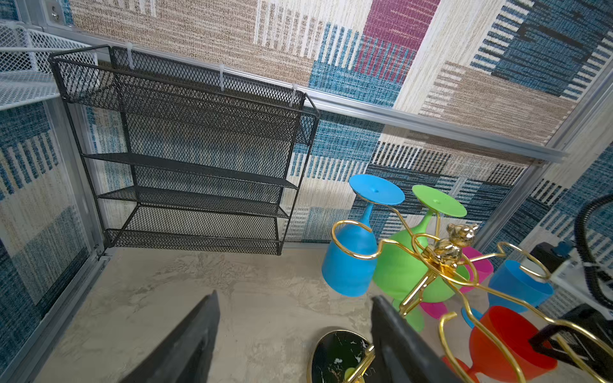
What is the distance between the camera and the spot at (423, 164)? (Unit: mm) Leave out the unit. 614
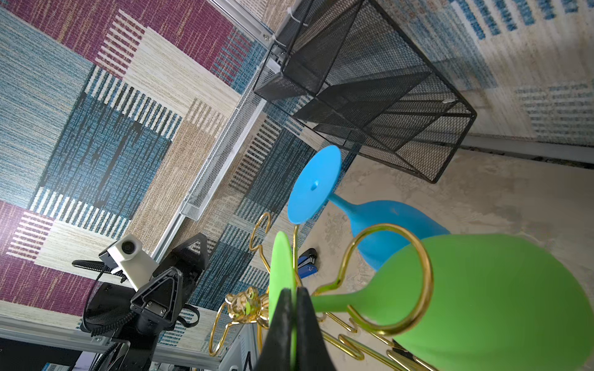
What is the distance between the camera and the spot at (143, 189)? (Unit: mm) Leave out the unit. 608
